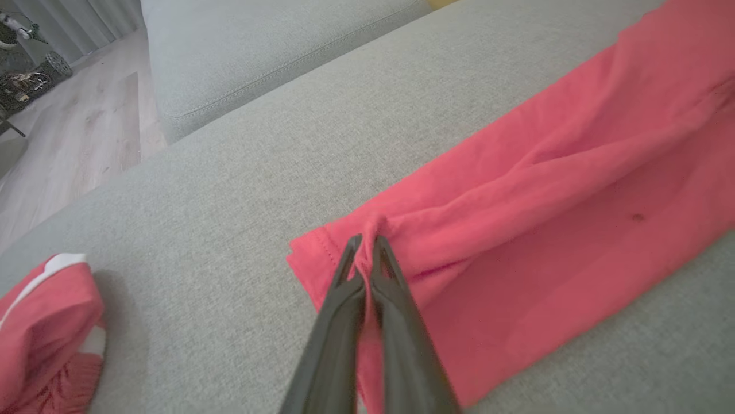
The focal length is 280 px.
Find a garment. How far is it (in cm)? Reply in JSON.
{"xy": [639, 114], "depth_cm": 16.7}
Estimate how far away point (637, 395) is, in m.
0.110
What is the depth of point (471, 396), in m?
0.117
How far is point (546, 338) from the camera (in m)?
0.123
